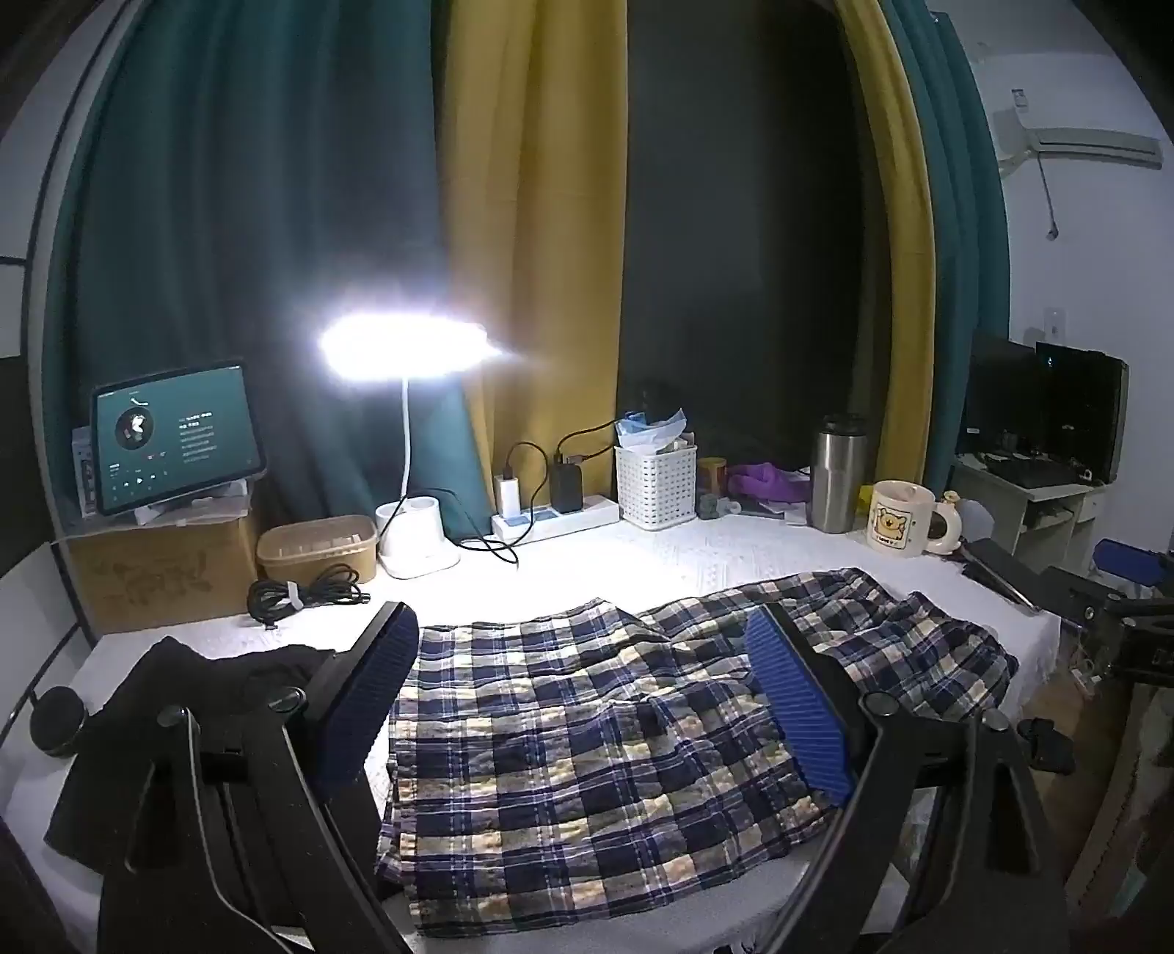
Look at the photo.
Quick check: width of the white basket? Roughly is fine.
~12 centimetres
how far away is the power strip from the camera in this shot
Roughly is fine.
~68 centimetres
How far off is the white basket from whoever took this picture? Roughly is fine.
~63 centimetres
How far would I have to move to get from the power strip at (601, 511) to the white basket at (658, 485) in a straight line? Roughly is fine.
~10 centimetres
